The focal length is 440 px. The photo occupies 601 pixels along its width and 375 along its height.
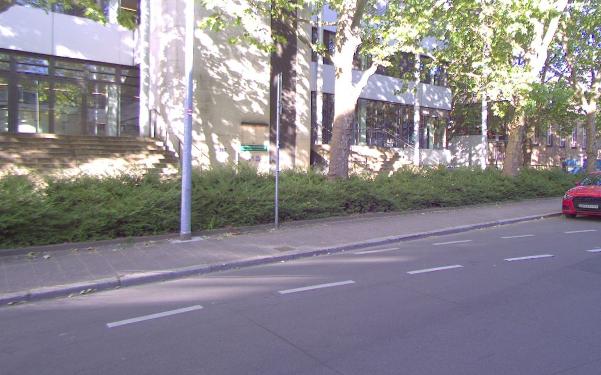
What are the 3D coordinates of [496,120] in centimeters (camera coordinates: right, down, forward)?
(2083, -680, 4428)

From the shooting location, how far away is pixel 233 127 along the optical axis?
58.0ft

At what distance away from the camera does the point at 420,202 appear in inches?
489

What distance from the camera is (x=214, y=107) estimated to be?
17.1 m

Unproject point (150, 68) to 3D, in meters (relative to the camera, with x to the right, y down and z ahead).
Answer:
(-6.00, -4.62, 17.82)

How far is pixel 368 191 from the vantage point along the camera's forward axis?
11322mm

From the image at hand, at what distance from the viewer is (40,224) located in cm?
730

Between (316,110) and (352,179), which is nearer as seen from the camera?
(352,179)

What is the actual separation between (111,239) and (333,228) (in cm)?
426

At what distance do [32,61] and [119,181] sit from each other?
14.7 m

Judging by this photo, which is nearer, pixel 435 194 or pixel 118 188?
pixel 118 188

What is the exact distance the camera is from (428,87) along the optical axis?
31.8m

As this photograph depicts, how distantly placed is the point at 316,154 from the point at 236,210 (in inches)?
473

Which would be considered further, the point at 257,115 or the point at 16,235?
the point at 257,115

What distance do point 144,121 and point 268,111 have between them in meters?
4.86

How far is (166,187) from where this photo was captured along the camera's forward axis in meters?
9.54

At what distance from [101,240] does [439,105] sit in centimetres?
2944

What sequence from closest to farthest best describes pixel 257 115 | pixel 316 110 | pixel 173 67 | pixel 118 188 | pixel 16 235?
pixel 16 235 < pixel 118 188 < pixel 173 67 < pixel 257 115 < pixel 316 110

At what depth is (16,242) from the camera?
281 inches

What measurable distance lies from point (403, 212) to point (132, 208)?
6932 millimetres

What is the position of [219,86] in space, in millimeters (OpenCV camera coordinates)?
(-3135, -3836, 17221)

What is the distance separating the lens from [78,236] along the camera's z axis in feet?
24.8

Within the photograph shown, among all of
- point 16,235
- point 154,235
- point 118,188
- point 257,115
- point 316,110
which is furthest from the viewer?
point 316,110
